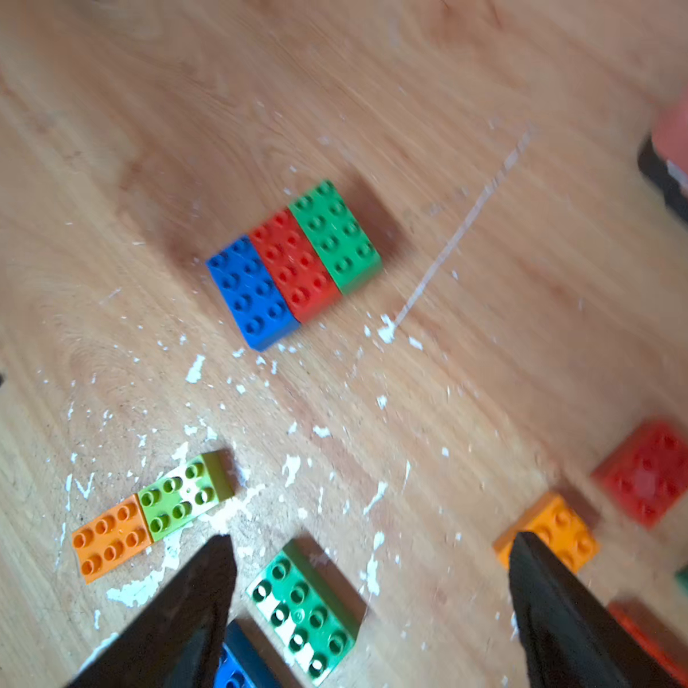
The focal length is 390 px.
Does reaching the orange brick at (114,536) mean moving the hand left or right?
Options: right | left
left
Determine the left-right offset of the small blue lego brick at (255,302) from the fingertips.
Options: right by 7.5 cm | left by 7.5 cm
left by 7.5 cm
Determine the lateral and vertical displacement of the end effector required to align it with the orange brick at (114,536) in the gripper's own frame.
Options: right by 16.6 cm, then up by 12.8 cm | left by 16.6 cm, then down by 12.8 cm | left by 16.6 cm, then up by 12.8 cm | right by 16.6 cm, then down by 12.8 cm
left by 16.6 cm, then down by 12.8 cm
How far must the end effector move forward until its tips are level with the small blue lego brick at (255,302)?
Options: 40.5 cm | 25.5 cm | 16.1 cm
16.1 cm
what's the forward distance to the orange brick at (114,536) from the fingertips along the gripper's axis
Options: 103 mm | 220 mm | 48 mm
103 mm
